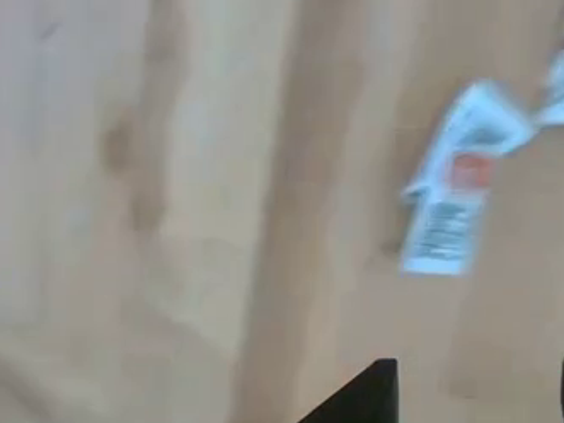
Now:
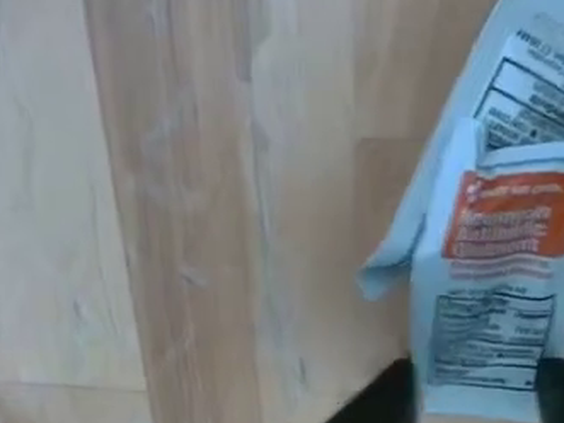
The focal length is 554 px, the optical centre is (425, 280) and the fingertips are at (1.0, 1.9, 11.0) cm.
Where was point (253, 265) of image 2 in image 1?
[330, 186]
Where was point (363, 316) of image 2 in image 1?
[389, 215]
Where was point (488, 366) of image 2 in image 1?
[440, 247]
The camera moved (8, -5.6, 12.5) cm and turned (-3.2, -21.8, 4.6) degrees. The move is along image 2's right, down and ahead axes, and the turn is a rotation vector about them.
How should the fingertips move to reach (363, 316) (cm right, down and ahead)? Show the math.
Match in image 1: (389, 215)
Lens distortion: small
Corrected for the turn = (389, 215) rotated by (3.2, 21.8, -4.6) degrees = (599, 174)
Shift in x = 599 − 363 = 236 px
Pixels from centre = 599 − 425 = 174 px
Depth = (focal length × move right − pixels from centre × move ahead) ÷ shift = (554 × 8 − 174 × 12.5) ÷ 236 = (4432 − 2175) ÷ 236 = 2257 ÷ 236 = 9.6 cm
Right of the camera = (x − centre x) × depth ÷ focal length = (363 − 425) × 9.6 ÷ 554 = -1.1 cm
Down from the camera = (y − centre y) × depth ÷ focal length = (316 − 280) × 9.6 ÷ 554 = 0.6 cm
Offset = (right, down, depth) − fingertips = (-1.1, 0.6, 9.6) − (1.0, 1.9, 11.0) = (-2.1, -1.3, -1.4) cm
If I closed now, would that point be between the fingertips? maybe
